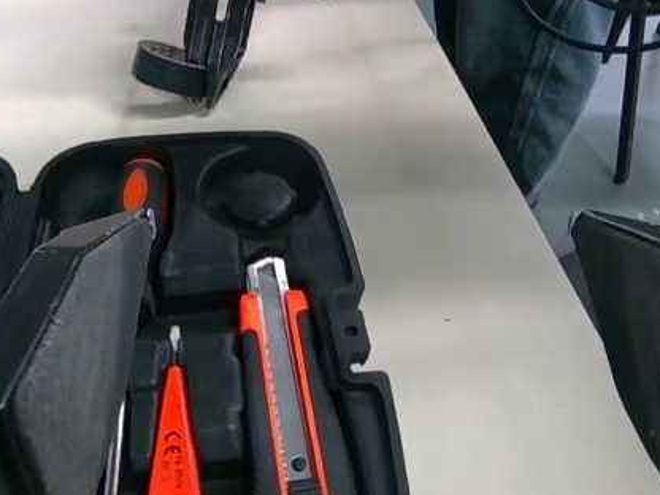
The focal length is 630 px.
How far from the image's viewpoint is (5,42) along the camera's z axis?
0.393m

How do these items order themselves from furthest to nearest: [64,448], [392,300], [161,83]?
[161,83] > [392,300] > [64,448]

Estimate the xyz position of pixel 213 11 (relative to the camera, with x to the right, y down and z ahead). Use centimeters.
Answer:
(-6.4, -13.1, 33.7)

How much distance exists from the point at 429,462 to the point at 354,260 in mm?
84

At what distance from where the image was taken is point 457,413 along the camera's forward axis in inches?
10.12

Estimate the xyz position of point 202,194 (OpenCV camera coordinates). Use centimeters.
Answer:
(-6.0, -2.5, 29.4)

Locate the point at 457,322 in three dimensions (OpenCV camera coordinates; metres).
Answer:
(0.057, 0.033, 0.284)

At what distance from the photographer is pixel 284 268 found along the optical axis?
10.78 inches

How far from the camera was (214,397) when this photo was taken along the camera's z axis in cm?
23.4

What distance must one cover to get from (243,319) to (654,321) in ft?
0.622

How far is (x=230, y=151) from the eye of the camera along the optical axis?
1.028 ft

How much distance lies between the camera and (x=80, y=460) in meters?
0.073

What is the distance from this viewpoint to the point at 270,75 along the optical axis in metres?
0.389

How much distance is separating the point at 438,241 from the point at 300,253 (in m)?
0.074

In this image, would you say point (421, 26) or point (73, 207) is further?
point (421, 26)

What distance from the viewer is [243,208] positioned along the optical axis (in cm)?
29.6

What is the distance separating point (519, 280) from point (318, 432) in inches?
5.03

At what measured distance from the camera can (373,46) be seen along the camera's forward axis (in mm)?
417

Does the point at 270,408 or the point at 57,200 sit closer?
the point at 270,408

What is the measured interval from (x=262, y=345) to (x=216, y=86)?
173mm

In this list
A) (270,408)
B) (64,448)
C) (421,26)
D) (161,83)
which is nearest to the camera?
(64,448)

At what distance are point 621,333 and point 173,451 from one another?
0.560 feet

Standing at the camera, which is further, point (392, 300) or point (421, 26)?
point (421, 26)
